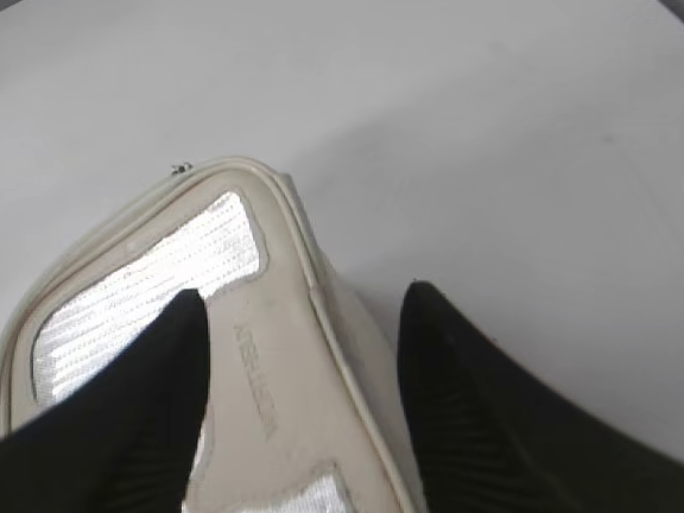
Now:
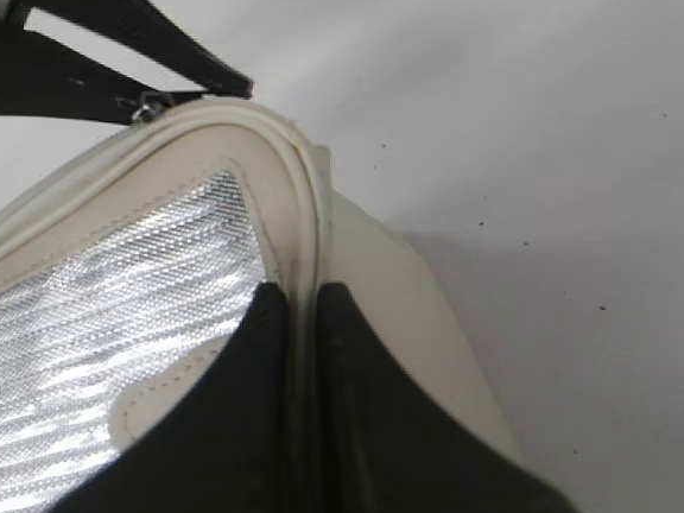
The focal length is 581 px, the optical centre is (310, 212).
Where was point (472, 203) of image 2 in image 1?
[396, 256]
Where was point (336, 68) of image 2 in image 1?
[303, 161]
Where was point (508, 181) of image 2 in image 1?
[421, 242]
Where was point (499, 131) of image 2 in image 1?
[415, 209]
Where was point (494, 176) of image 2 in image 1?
[412, 238]
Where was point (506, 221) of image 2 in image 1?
[419, 268]
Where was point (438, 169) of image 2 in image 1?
[374, 233]
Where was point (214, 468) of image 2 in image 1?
on the gripper
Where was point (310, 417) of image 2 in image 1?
moved
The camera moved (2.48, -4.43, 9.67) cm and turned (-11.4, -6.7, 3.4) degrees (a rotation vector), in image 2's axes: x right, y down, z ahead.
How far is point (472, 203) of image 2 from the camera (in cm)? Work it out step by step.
Match in image 1: (396, 256)
Lens distortion: small
With the camera's turn undone = (396, 256) rotated by (11.4, 6.7, -3.4) degrees = (467, 132)
Shift in y = 132 - 203 = -71 px
Pixels from centre = 132 - 212 = -80 px
Depth = (focal length · move down - pixels from centre · move ahead) / shift = (581 · (-4.43) - (-80) · 9.67) / (-71) = (-2573.83 - (-773.6)) / (-71) = -1800.23 / (-71) = 25.4 cm
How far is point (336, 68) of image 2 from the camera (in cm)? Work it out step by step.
Match in image 1: (303, 161)
Lens distortion: small
With the camera's turn undone = (303, 161) rotated by (11.4, 6.7, -3.4) degrees = (366, 39)
Shift in x = 366 - 336 = 30 px
Pixels from centre = 366 - 310 = 56 px
Depth = (focal length · move right - pixels from centre · move ahead) / shift = (581 · 2.48 - 56 · 9.67) / 30 = (1440.88 - 541.52) / 30 = 899.36 / 30 = 30.0 cm
